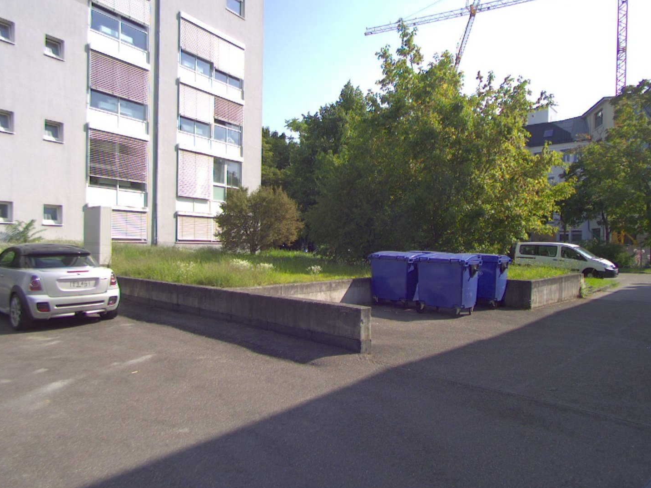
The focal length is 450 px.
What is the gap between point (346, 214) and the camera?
1671 cm

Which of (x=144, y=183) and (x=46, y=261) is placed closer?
(x=46, y=261)

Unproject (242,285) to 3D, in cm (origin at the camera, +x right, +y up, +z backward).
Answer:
(-157, -75, -842)

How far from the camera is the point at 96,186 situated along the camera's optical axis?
1816cm

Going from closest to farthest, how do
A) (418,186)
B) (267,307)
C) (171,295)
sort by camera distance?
(267,307), (171,295), (418,186)

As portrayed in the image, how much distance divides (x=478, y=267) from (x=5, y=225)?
51.0 feet

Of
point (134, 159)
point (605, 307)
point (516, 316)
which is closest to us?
point (516, 316)

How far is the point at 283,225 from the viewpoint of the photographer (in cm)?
1983

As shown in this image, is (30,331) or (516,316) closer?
(30,331)

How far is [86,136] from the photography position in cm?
1777

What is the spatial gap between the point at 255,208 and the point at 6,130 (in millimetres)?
9475

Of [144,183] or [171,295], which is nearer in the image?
[171,295]

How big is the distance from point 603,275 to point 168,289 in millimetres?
21587

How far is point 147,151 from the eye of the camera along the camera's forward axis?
2002cm

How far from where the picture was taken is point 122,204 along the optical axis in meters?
18.9

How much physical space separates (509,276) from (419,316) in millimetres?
3540

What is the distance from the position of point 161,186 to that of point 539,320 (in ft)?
55.5

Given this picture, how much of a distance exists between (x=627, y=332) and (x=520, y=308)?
8.18ft

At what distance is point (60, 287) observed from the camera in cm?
749

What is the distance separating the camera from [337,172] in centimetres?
1802

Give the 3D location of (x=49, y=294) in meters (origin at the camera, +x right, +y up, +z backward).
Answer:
(-4.58, -0.81, -7.34)

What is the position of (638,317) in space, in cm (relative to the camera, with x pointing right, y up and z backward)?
(710, -159, -1046)

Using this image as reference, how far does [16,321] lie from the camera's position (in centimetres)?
735
